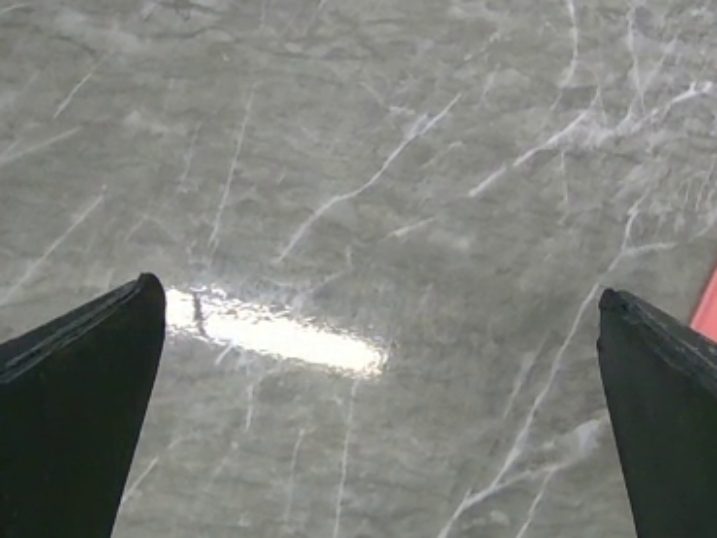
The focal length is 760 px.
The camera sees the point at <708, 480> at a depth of 3.7 inches.
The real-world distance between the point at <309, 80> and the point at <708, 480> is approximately 13.4 inches.
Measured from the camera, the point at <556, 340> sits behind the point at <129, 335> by 9.3 inches.
